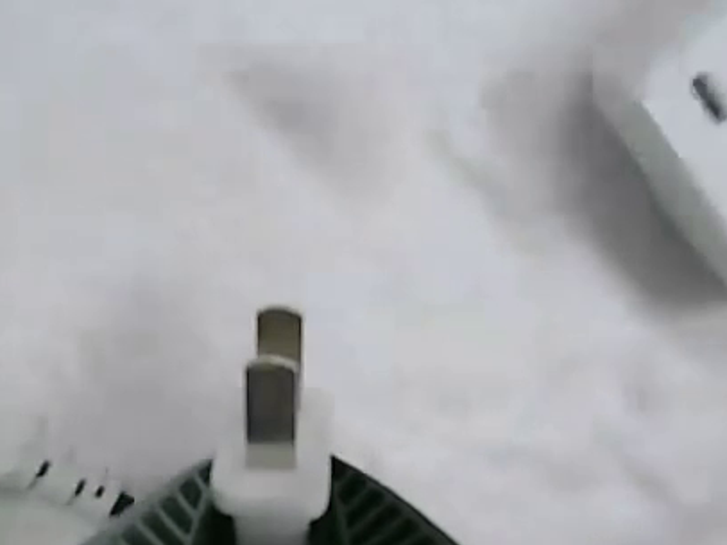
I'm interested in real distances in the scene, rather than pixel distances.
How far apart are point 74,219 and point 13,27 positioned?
0.106 ft

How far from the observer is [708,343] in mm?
155

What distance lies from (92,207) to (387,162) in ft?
0.170

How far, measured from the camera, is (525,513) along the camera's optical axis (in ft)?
0.535

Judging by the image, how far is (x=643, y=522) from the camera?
6.61 inches

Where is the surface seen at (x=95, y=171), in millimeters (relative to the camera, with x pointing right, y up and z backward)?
(-46, 17, -137)

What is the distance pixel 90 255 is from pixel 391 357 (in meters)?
0.058

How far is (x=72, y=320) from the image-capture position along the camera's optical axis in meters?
0.145

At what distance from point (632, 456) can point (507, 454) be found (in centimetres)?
2.4

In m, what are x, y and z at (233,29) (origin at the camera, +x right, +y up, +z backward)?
(-0.020, 0.038, -0.128)

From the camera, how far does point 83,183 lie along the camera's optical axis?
0.452 feet

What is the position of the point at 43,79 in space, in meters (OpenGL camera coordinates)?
(-0.052, 0.031, -0.130)

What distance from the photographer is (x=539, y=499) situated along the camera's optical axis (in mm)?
162

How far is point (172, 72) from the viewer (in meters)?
0.131

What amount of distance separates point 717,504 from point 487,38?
10.4 cm

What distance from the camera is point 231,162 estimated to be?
13.8 cm

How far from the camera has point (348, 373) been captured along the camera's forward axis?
0.152m

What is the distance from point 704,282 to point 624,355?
0.019 metres
